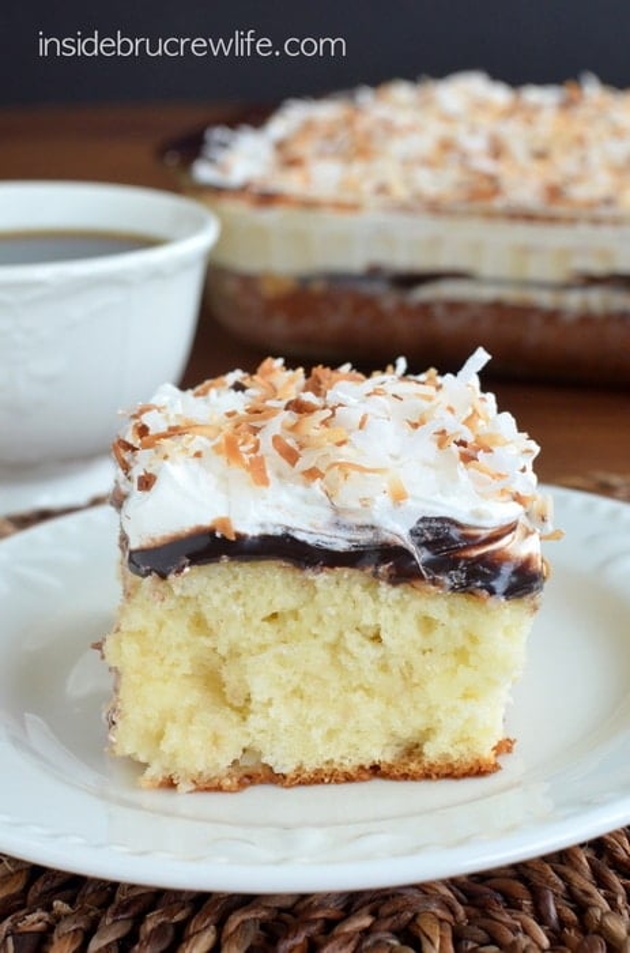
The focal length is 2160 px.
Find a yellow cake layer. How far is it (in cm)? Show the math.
Position in the image: (308, 675)
Endpoints: (120, 675), (520, 671)
Size in the image = √((520 - 120)² + (675 - 671)²) = 400 px
True size ≈ 7.2 cm
Distance from the camera = focal length · true size / size in the image = 2160 · 7.2 / 400 = 38.9 cm
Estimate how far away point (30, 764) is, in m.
0.38
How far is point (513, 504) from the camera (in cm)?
38.2
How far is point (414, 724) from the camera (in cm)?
39.4
